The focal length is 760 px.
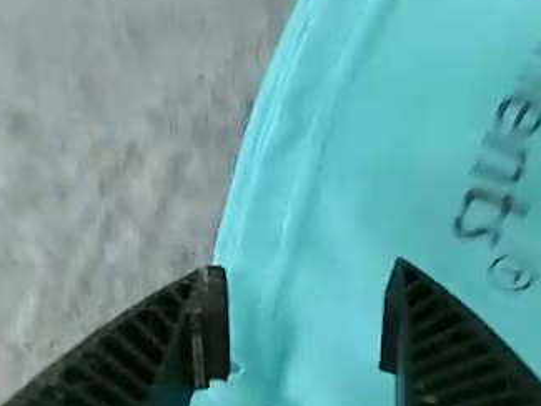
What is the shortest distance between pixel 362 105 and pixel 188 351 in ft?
0.34

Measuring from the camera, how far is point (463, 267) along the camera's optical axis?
207 mm

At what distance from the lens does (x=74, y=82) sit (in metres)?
0.20

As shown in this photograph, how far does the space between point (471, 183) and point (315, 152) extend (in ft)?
0.14

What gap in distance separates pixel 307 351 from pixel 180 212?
0.167ft

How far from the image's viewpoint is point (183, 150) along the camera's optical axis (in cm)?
20.2

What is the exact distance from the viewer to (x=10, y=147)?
200 mm

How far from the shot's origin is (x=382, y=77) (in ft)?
0.66

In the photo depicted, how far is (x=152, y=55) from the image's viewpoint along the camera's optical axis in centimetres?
19.8

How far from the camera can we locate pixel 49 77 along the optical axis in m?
0.20

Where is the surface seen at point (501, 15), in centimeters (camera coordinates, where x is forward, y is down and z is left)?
(20.0, -4.9, -6.1)

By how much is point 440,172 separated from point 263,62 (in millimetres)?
56

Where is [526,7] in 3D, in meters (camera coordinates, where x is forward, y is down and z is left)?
(0.200, -0.052, -0.068)

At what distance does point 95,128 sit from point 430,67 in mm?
90

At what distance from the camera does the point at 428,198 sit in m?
0.20

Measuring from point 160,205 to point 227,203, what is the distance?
1.8cm

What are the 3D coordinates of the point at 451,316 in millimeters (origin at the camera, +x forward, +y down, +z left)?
(117, 17, -28)

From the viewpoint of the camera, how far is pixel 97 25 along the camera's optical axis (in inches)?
7.72
